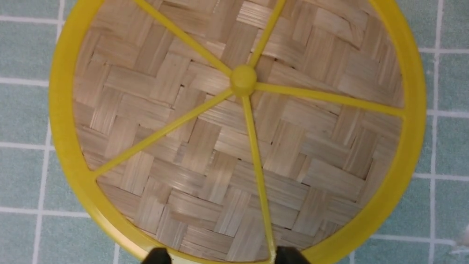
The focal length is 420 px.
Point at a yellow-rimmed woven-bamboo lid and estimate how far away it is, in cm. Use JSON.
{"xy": [189, 133], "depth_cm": 24.7}
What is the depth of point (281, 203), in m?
0.248
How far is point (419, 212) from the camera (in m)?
0.264
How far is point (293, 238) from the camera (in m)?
0.246
